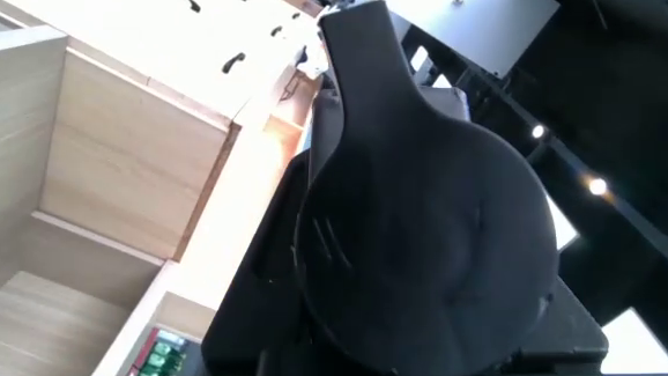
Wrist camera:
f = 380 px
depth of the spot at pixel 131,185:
0.633 meters
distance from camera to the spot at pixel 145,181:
0.629 meters
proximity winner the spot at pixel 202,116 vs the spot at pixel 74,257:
the spot at pixel 202,116
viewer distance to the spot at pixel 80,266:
0.679 meters
